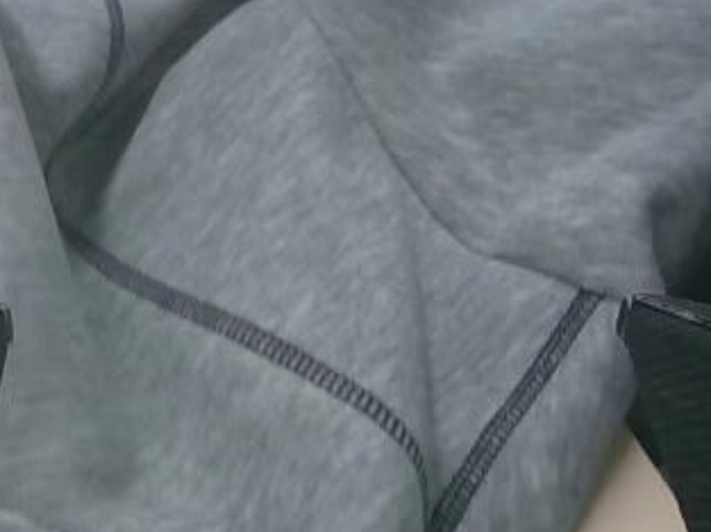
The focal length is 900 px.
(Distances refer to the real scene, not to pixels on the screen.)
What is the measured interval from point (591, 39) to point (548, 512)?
88 mm

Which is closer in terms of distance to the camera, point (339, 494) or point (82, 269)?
point (339, 494)

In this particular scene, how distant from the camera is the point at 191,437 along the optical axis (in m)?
0.152

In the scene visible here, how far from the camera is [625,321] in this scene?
10.8cm

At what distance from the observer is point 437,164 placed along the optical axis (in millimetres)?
175

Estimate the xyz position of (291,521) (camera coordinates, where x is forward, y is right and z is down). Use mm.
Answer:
(140, -10, 40)

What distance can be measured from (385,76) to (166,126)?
4.7cm

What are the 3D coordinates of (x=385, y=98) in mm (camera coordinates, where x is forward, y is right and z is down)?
(181, 5, -33)

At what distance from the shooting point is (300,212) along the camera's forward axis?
165 mm

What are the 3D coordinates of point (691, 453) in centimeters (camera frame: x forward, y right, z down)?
(9.5, 3.3, 1.9)

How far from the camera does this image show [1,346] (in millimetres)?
94

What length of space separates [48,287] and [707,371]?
4.46 inches

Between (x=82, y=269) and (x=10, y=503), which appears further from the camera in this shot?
(x=82, y=269)

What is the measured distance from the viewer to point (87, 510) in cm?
14.3

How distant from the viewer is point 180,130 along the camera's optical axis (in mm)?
187

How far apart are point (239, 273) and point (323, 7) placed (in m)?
0.063

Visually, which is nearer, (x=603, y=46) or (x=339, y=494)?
(x=339, y=494)

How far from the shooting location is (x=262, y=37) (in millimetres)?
190

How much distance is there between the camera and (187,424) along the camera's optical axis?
15.3 centimetres

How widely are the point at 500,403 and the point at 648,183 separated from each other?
0.047 metres
